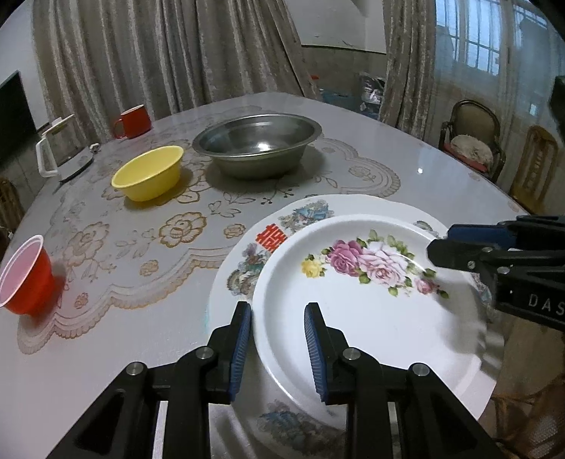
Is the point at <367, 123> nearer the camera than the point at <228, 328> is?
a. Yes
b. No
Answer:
b.
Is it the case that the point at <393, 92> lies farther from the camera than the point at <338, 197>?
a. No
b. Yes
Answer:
b.
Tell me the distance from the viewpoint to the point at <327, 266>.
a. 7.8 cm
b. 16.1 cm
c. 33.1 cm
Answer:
b.
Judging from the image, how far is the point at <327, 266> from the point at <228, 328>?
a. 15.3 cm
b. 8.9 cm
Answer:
b.
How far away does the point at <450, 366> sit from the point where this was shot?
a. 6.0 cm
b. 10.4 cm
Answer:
b.
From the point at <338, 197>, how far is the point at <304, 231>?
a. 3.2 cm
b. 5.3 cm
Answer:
b.
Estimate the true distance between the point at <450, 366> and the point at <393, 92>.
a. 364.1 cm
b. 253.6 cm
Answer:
b.
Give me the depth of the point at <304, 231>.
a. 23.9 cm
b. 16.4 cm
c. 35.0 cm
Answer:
b.
